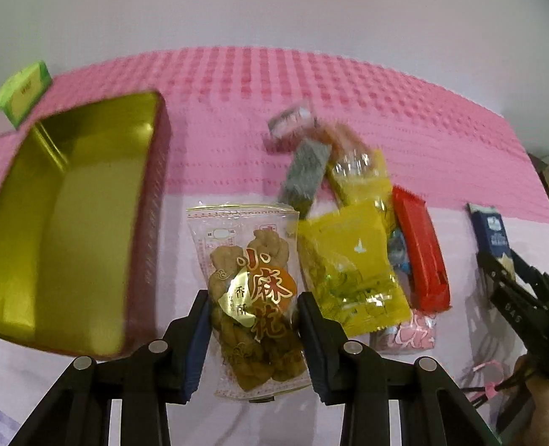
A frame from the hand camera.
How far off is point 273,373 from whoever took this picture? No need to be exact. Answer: 10 cm.
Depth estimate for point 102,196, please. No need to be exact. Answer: 20 cm.
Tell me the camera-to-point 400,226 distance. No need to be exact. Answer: 20 cm.
